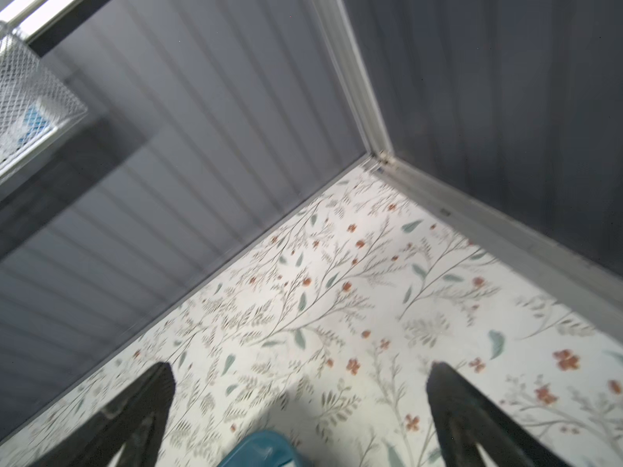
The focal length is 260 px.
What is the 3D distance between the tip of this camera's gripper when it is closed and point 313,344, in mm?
290

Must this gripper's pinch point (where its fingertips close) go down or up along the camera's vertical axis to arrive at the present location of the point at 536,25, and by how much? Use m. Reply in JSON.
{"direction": "up", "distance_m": 0.203}

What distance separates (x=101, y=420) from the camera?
0.063 metres

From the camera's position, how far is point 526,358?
0.840 ft

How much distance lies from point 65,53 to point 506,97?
1.827 feet

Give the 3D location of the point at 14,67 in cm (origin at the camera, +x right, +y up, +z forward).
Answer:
(-35.5, 18.6, 29.3)

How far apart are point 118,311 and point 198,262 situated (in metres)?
0.204

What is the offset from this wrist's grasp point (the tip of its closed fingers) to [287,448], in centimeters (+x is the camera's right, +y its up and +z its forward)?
(-1.7, -13.5, 14.7)

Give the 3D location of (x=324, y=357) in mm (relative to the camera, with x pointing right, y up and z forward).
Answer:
(15, -152, 349)

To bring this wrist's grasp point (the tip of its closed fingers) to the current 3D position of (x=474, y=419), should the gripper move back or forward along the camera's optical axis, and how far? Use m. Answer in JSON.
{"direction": "back", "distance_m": 0.022}

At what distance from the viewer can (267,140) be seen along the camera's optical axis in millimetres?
514

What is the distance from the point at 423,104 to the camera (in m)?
0.388

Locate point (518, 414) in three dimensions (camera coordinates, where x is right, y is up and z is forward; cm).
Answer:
(17.8, -14.6, 23.7)

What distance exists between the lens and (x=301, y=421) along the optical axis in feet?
1.034

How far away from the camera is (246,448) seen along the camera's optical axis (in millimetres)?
264

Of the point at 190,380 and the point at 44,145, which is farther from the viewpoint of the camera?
the point at 190,380

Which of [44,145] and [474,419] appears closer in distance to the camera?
[474,419]

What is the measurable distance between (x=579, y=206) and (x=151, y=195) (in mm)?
614

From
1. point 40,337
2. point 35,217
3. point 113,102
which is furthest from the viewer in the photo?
point 40,337

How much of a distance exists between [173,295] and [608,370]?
693 mm

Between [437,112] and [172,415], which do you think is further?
[172,415]

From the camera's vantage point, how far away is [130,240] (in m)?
0.511

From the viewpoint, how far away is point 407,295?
34.5 cm

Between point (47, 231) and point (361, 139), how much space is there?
63.2 cm

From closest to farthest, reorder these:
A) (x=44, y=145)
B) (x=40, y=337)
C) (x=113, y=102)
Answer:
(x=44, y=145)
(x=113, y=102)
(x=40, y=337)

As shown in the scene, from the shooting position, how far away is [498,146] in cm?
31.7

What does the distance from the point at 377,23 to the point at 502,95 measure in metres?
0.201
